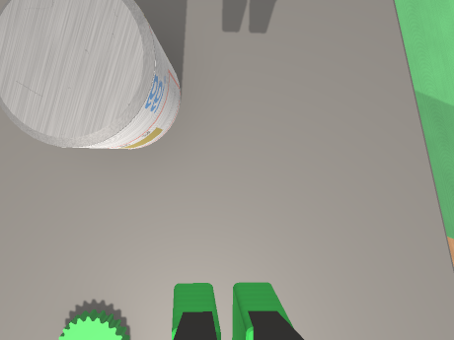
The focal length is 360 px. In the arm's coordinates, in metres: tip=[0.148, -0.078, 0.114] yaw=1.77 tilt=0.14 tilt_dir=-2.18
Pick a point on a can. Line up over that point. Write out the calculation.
Can: pixel (81, 64)
Where the gripper would land: (219, 211)
Gap right in the picture ≈ -0.057 m
Gap up in the picture ≈ 0.080 m
Picture right, in the arm's axes = (cos(yaw), sin(yaw)) = (cos(1.77), sin(1.77)) = (-0.198, 0.980)
Picture up, in the arm's axes = (-sin(yaw), cos(yaw)) = (-0.980, -0.198)
Move = gap right × picture right + gap up × picture up = -0.057 × (-0.198, 0.980) + 0.080 × (-0.980, -0.198) = (-0.067, -0.072) m
New position = tip + move = (0.148, -0.078) + (-0.067, -0.072) = (0.081, -0.150) m
Distance to move = √((-0.067)² + (-0.072)²) = 0.098 m
Lined up to begin with (within 0.02 m)? 0.098 ≥ 0.02, so no
